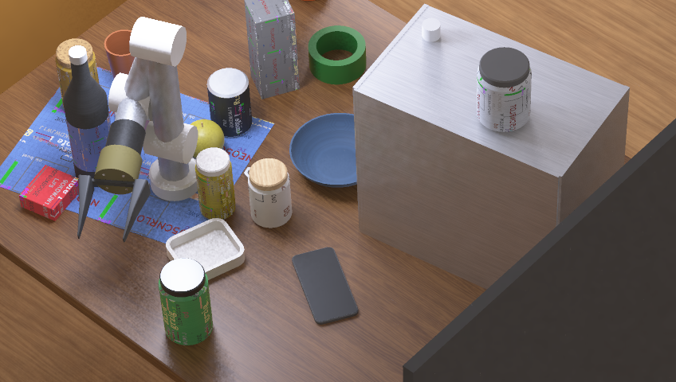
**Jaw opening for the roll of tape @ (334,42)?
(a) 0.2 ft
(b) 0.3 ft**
(b) 0.3 ft

